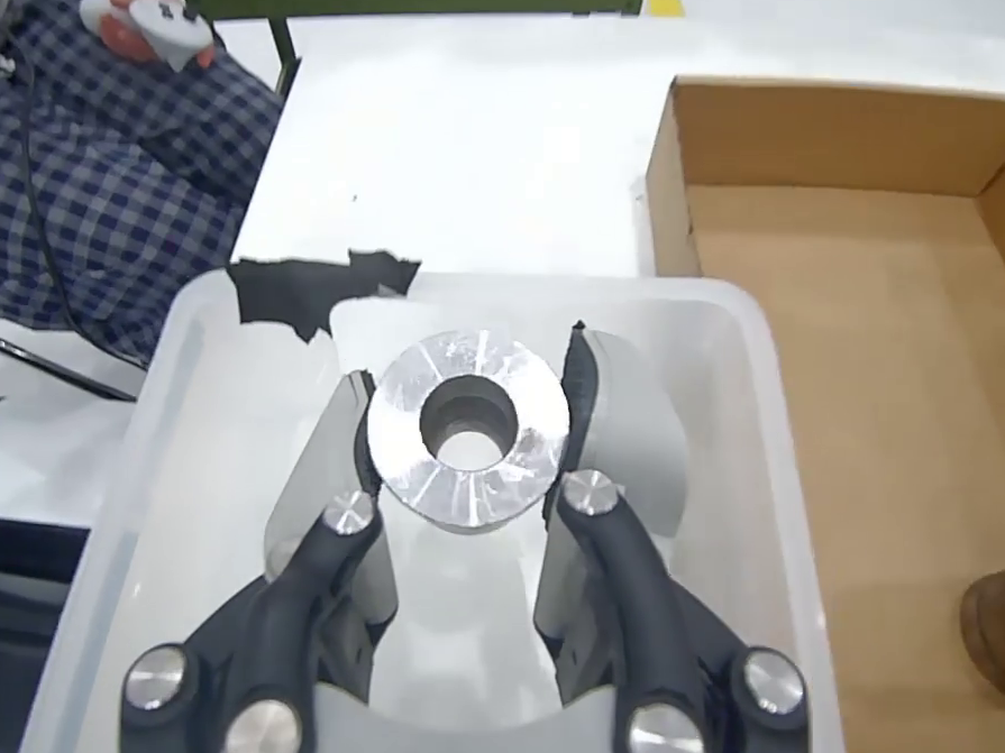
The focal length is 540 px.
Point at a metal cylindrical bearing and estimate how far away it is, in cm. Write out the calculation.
Pixel: (465, 365)
Opposite edges: (412, 509), (523, 347)
Apparent size = √((523 − 412)² + (509 − 347)²) = 196 px
Actual size ≈ 4.0 cm
Distance from the camera = focal length × actual size ÷ apparent size = 540 × 4.0 ÷ 196 = 11.0 cm
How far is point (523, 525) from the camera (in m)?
0.24
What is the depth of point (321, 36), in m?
0.43
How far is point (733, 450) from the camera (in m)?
0.17
